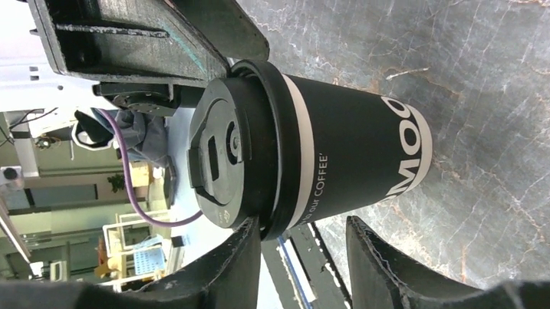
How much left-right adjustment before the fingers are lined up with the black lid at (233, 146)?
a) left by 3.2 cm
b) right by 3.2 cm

a

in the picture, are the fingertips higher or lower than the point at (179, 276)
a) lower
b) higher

b

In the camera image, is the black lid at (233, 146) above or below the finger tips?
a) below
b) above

b

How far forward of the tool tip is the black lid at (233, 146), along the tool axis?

2.3 cm

